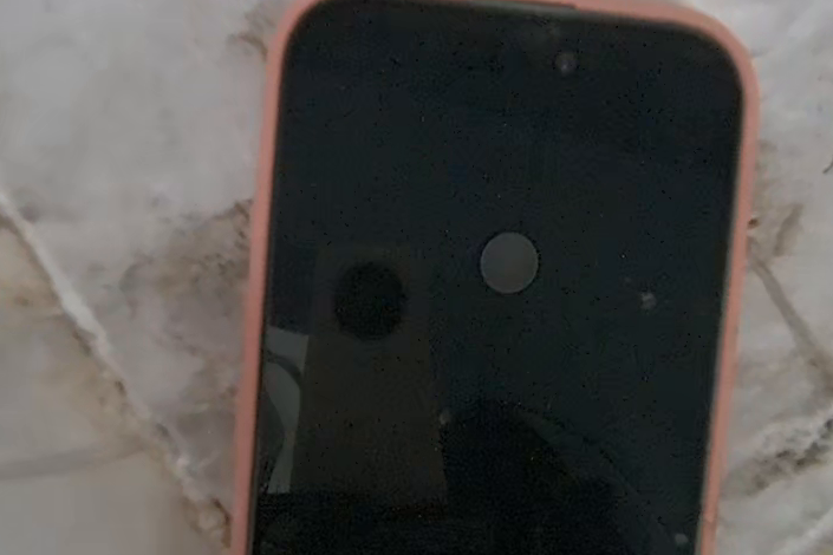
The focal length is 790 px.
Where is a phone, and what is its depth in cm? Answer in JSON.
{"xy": [500, 209], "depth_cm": 11.7}
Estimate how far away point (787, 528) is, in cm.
13.4
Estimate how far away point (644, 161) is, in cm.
11.8
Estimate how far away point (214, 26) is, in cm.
12.4
